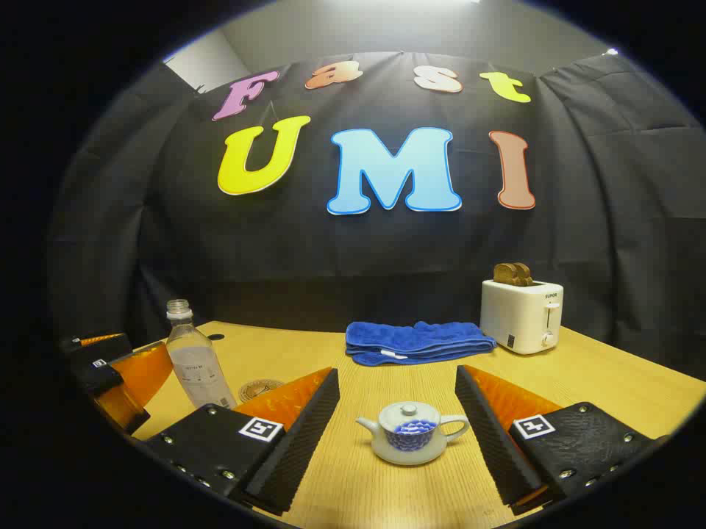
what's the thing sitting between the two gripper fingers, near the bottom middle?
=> a small white teapot with a blue pattern
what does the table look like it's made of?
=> light-coloured wood
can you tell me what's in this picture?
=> a two-fingered gripper faces a wooden table with a small teapot, a blue towel, a toaster with bread in it and a clear bottle, in front of a black backdrop with colourful letters spelling "fast umi".
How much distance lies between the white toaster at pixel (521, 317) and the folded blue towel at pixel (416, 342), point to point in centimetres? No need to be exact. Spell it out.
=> twenty-four centimetres
